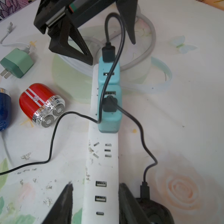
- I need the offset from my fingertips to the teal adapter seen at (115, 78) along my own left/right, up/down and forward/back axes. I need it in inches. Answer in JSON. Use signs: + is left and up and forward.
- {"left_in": -0.8, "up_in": 2.4, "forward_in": 3.2}
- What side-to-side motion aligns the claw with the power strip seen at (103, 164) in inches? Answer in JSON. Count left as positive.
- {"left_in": -0.3}
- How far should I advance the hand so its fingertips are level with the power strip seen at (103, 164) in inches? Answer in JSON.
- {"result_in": 1.9}
